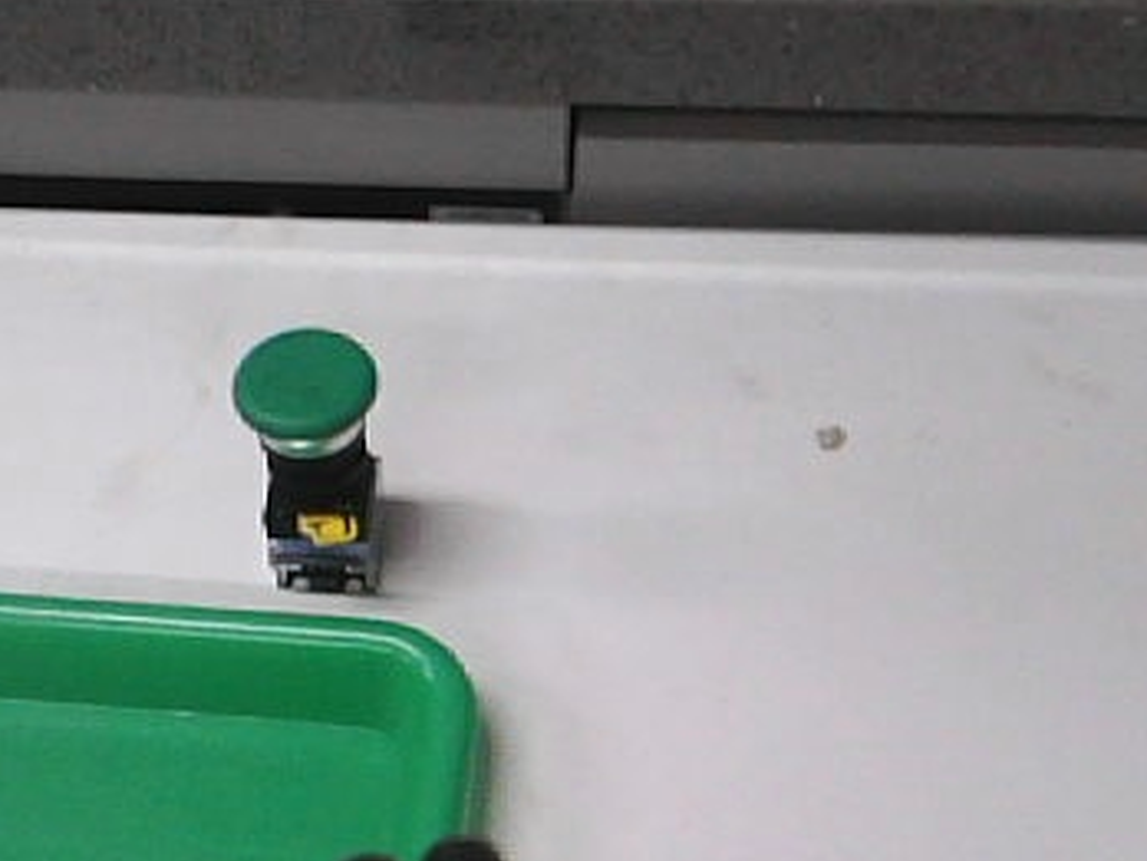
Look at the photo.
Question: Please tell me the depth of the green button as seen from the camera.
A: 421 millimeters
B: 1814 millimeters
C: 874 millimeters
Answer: A

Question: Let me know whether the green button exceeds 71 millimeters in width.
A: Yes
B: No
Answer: B

